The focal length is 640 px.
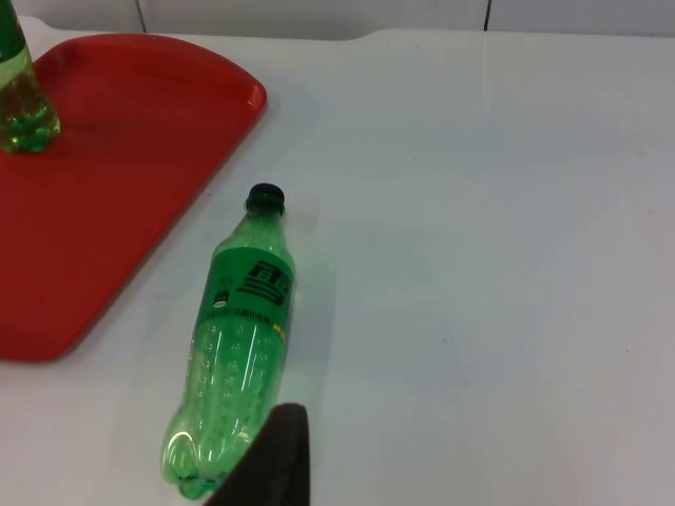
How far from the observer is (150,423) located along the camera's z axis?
0.426 meters

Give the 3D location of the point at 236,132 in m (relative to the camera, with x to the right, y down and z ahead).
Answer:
(-0.093, -0.131, 0.605)

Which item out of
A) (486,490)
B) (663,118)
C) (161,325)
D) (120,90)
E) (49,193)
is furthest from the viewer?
(120,90)

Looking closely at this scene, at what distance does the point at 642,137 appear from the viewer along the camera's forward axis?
597 mm

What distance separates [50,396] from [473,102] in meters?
0.460

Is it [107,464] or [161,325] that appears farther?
[161,325]

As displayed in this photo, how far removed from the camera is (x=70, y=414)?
43.2 cm

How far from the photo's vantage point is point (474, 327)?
0.468 metres

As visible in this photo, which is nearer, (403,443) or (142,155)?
(403,443)

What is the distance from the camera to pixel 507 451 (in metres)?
0.407

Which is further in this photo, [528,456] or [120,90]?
[120,90]

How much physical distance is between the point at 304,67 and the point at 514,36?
0.235 meters

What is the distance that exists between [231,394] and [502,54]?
0.497m

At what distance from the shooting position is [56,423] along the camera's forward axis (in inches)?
16.86

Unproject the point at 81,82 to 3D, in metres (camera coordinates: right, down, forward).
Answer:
(-0.263, -0.196, 0.672)

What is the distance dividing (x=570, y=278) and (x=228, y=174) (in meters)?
0.304

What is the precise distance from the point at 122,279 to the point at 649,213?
1.399ft

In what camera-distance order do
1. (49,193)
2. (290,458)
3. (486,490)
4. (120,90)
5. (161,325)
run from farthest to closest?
1. (120,90)
2. (49,193)
3. (161,325)
4. (486,490)
5. (290,458)

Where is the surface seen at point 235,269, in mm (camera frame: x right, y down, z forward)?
(-68, -1, 433)

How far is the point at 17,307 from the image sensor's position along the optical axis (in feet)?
1.601

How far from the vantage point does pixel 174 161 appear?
1.932 feet

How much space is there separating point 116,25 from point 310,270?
45.9 centimetres

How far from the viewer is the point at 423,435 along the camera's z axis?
415 millimetres
